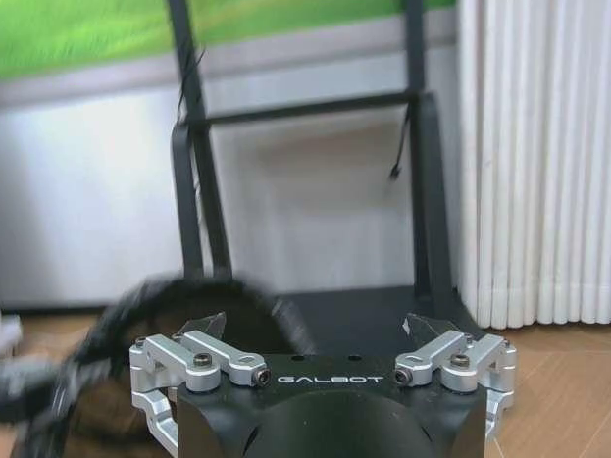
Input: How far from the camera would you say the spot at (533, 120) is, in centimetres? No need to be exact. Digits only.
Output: 82
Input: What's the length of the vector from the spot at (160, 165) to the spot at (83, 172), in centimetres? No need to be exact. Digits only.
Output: 25
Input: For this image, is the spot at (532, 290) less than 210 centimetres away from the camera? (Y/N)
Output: Y
